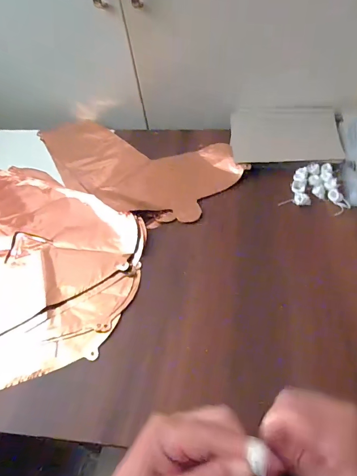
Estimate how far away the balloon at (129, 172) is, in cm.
61.3
